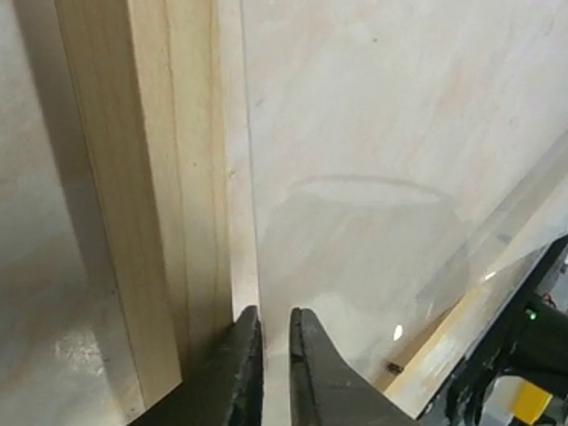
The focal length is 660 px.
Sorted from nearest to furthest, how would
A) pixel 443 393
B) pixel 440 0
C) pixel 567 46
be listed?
pixel 440 0 → pixel 567 46 → pixel 443 393

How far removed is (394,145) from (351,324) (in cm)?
7.2

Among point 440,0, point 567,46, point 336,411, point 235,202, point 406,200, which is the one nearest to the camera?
point 336,411

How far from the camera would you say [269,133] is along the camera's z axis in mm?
138

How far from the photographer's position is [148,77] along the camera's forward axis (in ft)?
0.290

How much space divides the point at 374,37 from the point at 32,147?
0.092m

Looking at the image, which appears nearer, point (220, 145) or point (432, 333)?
point (220, 145)

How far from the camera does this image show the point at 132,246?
0.356ft

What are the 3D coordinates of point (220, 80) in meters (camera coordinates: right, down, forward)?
(-0.010, -0.020, 0.102)

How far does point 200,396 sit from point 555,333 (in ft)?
1.542

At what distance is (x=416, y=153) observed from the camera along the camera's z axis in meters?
0.212

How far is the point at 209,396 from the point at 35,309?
35mm

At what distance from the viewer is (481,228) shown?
32.2 cm

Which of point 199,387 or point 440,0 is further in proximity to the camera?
point 440,0

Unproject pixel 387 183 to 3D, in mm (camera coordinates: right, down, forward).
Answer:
(32, -9, 204)

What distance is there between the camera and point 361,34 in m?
0.152

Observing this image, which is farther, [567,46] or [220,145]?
[567,46]

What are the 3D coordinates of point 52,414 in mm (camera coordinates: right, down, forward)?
(-44, 38, 123)

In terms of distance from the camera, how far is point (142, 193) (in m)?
0.099

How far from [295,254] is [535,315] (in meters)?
0.400

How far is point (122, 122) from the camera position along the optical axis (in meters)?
0.092

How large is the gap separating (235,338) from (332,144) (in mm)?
61

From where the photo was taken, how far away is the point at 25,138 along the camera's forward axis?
91 mm
